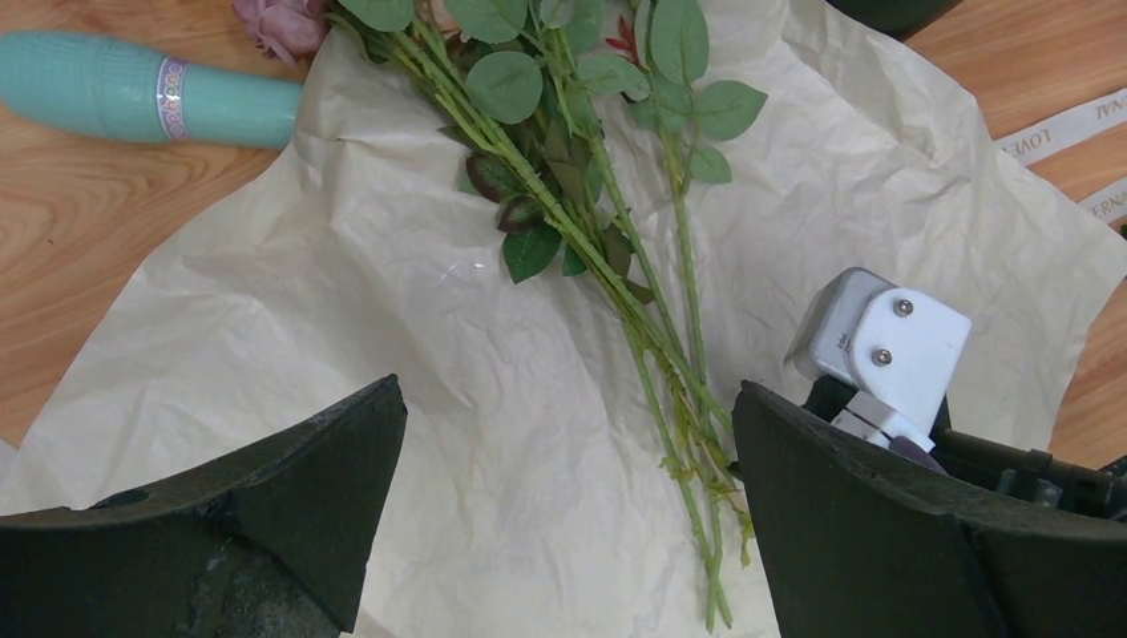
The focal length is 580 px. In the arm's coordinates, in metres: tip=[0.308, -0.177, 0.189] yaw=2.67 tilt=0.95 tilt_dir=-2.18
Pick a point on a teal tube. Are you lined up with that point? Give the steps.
Teal tube: at (92, 85)
Going straight down, the gripper lands at: (506, 369)
Gap right in the picture ~ -0.183 m
Gap up in the picture ~ 0.120 m
Picture right, in the arm's axes = (cos(yaw), sin(yaw)) = (cos(2.67), sin(2.67)) = (-0.891, 0.454)
Picture up, in the arm's axes = (-sin(yaw), cos(yaw)) = (-0.454, -0.891)
Move = gap right * picture right + gap up * picture up = -0.183 * (-0.891, 0.454) + 0.120 * (-0.454, -0.891) = (0.109, -0.190) m
New position = tip + move = (0.308, -0.177) + (0.109, -0.190) = (0.417, -0.367) m
Distance to move = sqrt(0.109**2 + (-0.190)**2) = 0.219 m
Lined up (within 0.02 m)? 0.219 >= 0.02, so no
